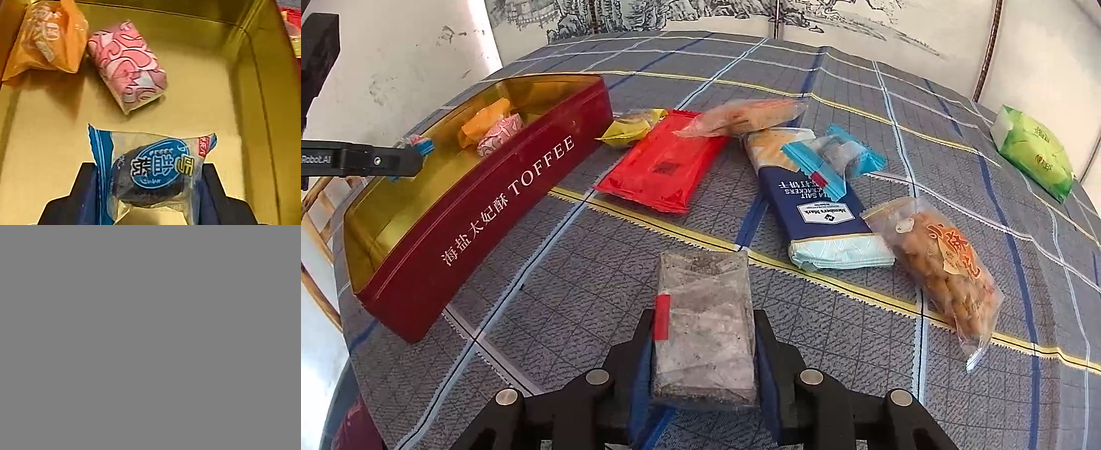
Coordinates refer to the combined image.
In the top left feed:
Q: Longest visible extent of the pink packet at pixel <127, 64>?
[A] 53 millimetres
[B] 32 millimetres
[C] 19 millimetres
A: [A]
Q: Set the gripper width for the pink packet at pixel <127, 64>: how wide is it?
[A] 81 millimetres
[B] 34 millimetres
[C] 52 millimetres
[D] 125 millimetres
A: [B]
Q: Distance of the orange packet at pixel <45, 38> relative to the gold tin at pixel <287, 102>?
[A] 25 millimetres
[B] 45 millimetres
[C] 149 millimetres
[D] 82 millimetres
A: [C]
